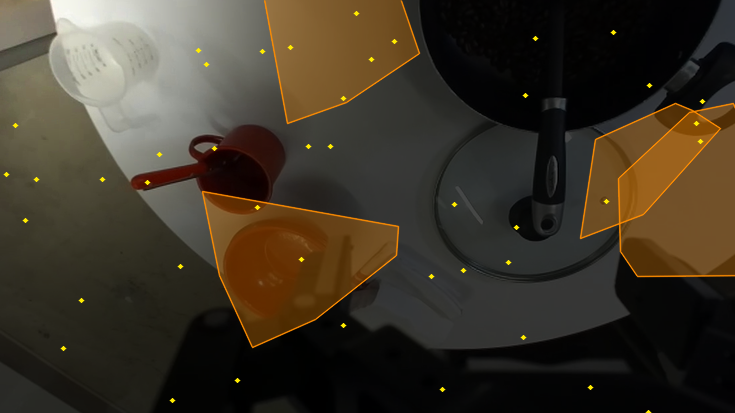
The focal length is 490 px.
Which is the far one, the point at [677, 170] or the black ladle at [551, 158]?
The point at [677, 170].
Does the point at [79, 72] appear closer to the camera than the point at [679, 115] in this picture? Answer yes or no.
No.
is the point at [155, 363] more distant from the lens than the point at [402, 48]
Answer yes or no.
Yes.
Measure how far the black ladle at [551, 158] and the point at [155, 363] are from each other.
2057 mm.
